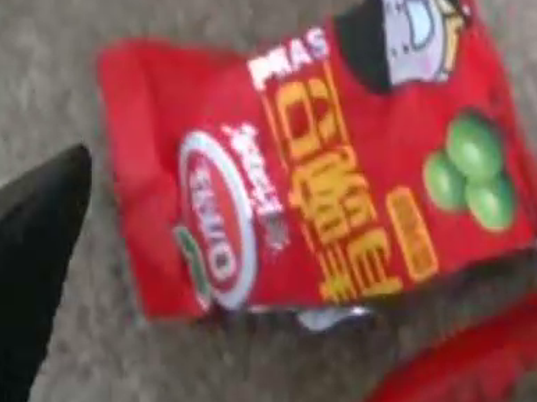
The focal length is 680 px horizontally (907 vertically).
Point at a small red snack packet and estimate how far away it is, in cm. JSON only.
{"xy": [327, 171], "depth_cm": 10.1}
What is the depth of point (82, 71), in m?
0.124
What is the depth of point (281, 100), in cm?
10.1
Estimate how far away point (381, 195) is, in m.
0.102
